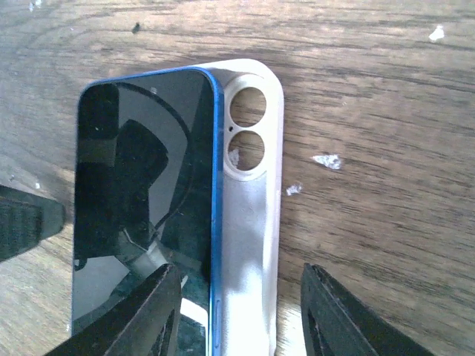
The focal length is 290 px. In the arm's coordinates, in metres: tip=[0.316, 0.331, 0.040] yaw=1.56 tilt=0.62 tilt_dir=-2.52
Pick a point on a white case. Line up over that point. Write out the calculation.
White case: at (251, 192)
Spot straight below the gripper: (261, 267)
Offset right in the picture ≈ -0.005 m
Offset up in the picture ≈ 0.029 m
Picture right, in the arm's axes = (cos(yaw), sin(yaw)) = (cos(1.56), sin(1.56)) = (0.011, 1.000)
Picture up, in the arm's axes = (-sin(yaw), cos(yaw)) = (-1.000, 0.011)
Move = offset right * picture right + offset up * picture up = -0.005 * (0.011, 1.000) + 0.029 * (-1.000, 0.011) = (-0.029, -0.005) m
New position = tip + move = (0.316, 0.331) + (-0.029, -0.005) = (0.287, 0.326) m
Length of the move = sqrt((-0.029)^2 + (-0.005)^2) = 0.029 m
Lined up before the move (within 0.02 m)? 0.029 >= 0.02, so no
